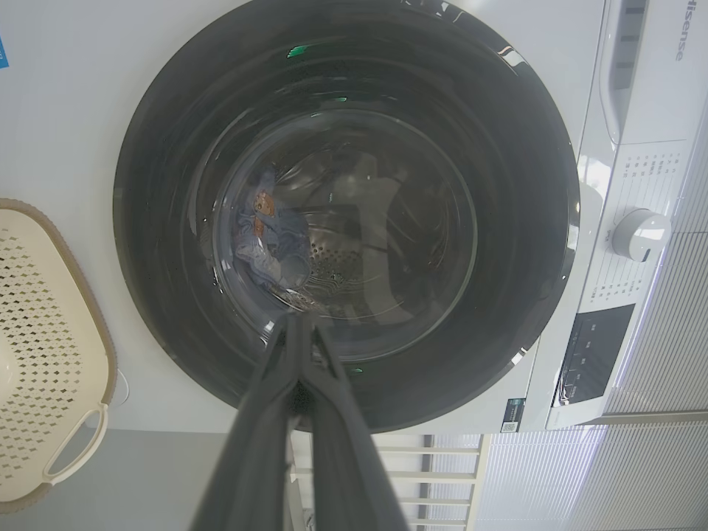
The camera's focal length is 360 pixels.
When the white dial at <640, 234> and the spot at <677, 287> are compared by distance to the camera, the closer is the white dial at <640, 234>.
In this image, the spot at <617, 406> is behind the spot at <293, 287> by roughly 0.251m.
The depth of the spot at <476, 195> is 0.396m.
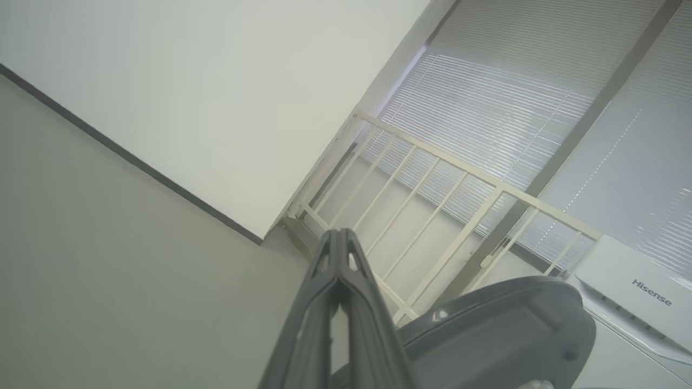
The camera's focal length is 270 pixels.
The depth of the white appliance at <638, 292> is 0.396m.
